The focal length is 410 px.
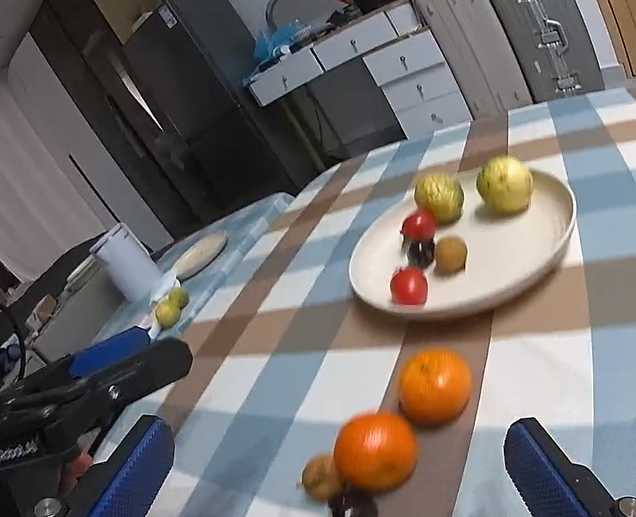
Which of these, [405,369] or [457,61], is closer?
[405,369]

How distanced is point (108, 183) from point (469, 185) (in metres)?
3.317

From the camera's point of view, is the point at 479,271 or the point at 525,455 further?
the point at 479,271

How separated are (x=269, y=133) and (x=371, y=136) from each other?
64.1 centimetres

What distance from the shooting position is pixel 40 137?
116.10 inches

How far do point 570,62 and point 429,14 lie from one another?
24.92 inches

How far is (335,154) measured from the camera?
248.4cm

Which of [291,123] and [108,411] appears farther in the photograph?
[291,123]

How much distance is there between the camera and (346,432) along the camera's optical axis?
18.8 cm

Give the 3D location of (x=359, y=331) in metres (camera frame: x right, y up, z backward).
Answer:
(0.033, -0.059, -0.319)

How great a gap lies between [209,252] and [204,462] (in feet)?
2.632

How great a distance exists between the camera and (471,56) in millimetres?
1518

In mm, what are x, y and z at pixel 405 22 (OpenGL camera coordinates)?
(373, 1082, -1576)

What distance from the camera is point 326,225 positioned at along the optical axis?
21.35 inches

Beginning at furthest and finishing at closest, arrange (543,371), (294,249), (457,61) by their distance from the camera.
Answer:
(457,61), (294,249), (543,371)

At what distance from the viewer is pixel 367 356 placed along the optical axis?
28.8cm

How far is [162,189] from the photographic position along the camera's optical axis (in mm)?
2872

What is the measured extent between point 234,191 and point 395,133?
1062 mm

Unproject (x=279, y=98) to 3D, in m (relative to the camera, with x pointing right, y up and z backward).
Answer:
(-0.210, 0.854, -2.022)

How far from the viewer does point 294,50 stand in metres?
1.907

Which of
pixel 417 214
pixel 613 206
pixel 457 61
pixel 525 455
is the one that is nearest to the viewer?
pixel 525 455

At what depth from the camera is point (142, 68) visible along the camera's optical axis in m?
2.144

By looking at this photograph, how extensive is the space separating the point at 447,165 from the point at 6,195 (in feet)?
11.913
